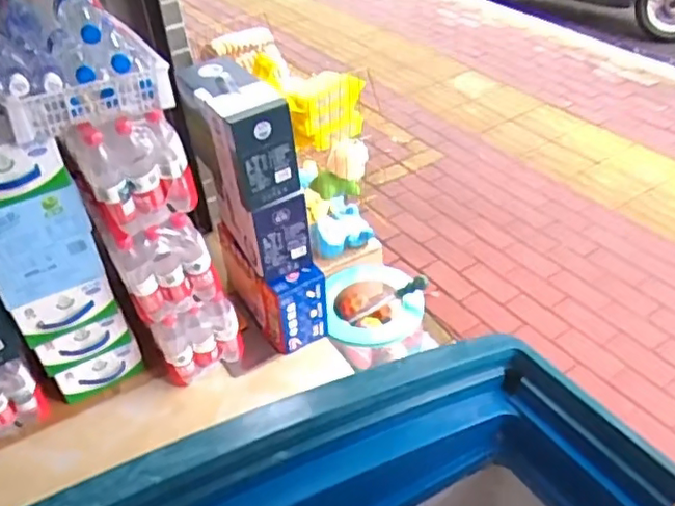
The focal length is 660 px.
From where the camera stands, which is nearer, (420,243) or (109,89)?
(109,89)

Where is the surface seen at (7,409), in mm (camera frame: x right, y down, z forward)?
(-706, 336, 1384)

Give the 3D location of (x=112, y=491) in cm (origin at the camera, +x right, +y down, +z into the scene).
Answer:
(-13.0, 13.8, 37.4)

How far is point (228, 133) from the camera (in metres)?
1.25

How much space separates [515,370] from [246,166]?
868 mm

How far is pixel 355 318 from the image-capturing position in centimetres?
179.6

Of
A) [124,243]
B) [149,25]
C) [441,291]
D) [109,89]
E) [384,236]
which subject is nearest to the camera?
[109,89]

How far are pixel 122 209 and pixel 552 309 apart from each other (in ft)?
4.41

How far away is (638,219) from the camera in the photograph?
2.40 m

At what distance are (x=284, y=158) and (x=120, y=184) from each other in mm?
324

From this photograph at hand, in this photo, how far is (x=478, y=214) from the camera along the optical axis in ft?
7.88

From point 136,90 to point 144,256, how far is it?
32.4 centimetres

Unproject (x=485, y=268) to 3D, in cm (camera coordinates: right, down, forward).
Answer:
(48.5, 5.1, 217.2)

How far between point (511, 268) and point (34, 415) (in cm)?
147.5

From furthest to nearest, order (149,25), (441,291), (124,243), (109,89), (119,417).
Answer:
(441,291), (149,25), (119,417), (124,243), (109,89)

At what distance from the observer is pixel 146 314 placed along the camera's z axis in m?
1.37

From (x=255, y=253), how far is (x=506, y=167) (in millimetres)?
1531

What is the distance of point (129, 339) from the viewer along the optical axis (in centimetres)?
145.2

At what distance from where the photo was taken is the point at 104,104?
111.6 centimetres

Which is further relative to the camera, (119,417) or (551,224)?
(551,224)

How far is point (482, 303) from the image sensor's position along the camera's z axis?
80.84 inches

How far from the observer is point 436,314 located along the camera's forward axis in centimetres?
192.8

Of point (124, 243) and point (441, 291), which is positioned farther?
point (441, 291)
